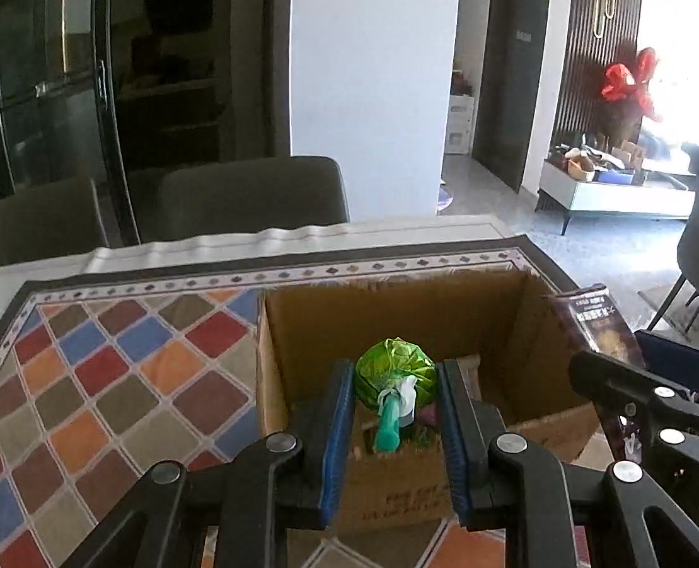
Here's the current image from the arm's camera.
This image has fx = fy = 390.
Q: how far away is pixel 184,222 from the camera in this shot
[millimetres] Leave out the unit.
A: 673
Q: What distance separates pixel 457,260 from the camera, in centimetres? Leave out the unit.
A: 60.7
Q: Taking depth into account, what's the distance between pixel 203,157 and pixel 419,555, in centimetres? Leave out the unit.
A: 333.5
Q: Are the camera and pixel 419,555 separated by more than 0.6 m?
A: No
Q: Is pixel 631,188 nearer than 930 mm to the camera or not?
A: No
